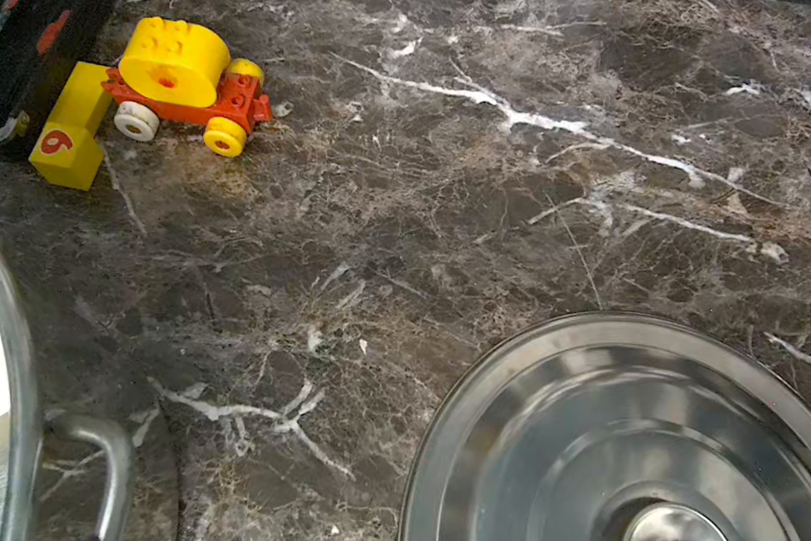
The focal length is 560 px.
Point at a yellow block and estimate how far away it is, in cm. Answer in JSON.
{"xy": [67, 154], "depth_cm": 35.9}
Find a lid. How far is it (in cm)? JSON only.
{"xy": [614, 437], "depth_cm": 30.6}
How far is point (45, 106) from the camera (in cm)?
38.4
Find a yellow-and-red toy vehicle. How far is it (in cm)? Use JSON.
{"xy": [177, 78], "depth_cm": 35.2}
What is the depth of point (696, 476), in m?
0.294
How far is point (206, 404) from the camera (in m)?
0.327
